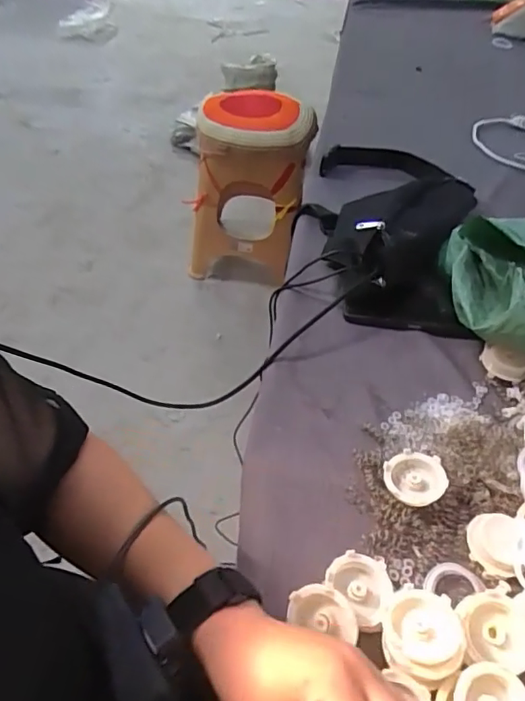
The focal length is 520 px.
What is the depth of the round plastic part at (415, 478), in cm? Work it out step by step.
Edges: (382, 478), (448, 479)
Physical size ≈ 6.1 cm
Size in pixels = √((448 - 382)² + (479 - 478)²) = 66 px
Distance from the camera = focal length × physical size / size in pixels = 520 × 6.1 / 66 = 48.1 cm
